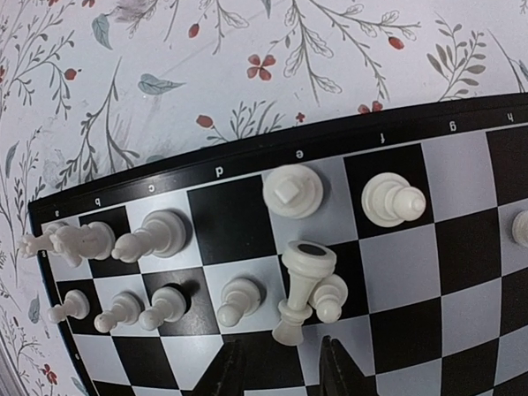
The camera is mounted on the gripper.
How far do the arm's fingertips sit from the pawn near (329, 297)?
roughly 1.0 in
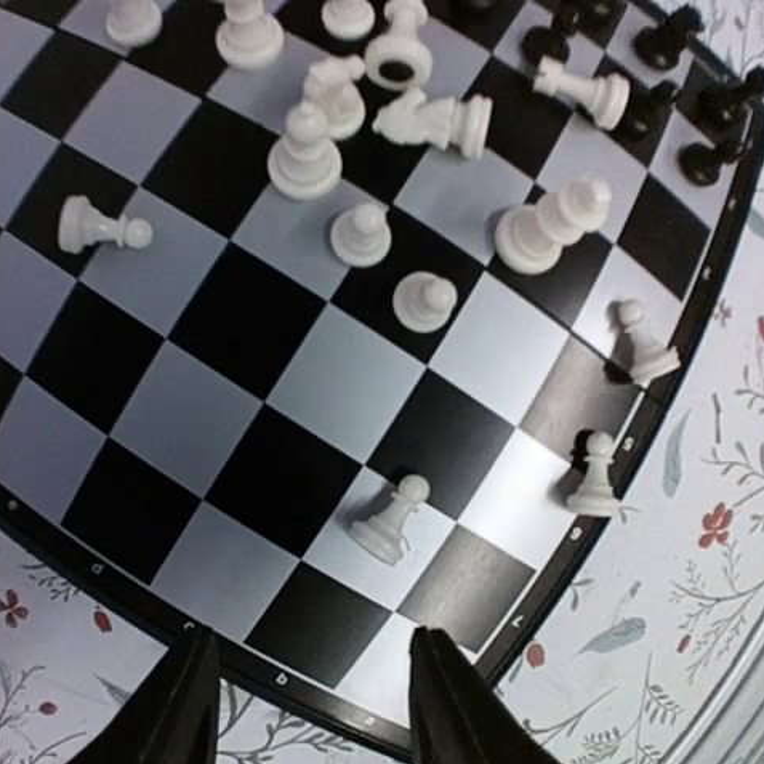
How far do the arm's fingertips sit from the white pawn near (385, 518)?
roughly 2.2 in
